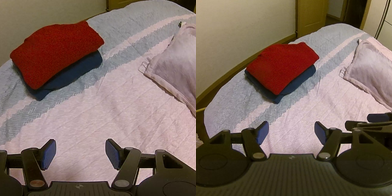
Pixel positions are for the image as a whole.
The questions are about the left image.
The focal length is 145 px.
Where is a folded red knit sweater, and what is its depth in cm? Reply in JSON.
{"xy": [54, 50], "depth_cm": 44.3}
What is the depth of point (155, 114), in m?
0.423
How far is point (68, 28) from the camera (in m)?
0.470
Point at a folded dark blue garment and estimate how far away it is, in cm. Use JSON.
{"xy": [68, 77], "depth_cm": 49.8}
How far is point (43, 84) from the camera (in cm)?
46.8
